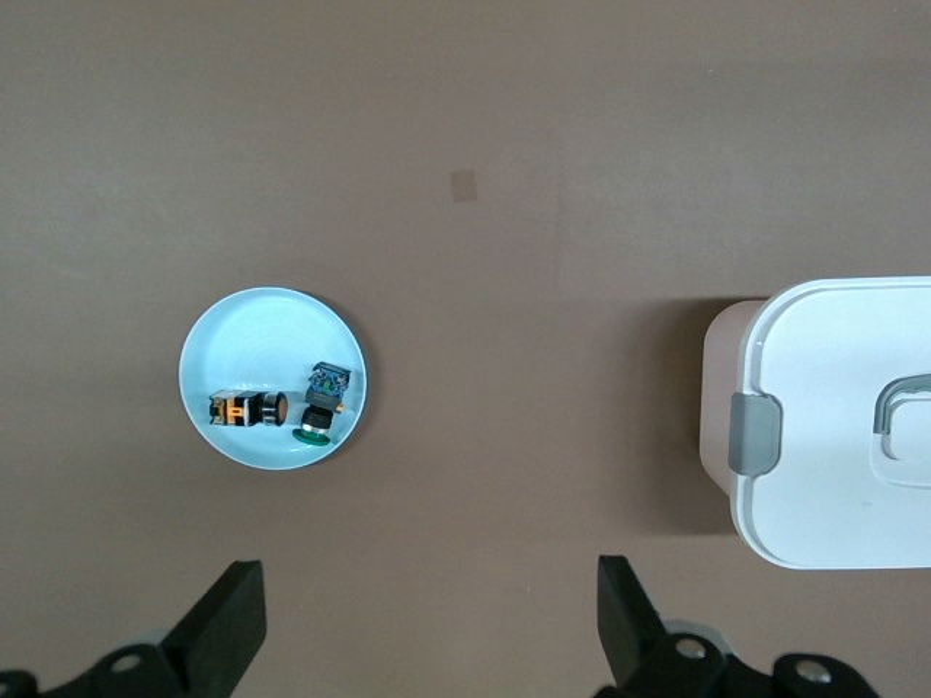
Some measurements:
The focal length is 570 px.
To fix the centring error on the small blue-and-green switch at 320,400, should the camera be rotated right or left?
left
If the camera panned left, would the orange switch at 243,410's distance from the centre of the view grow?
no
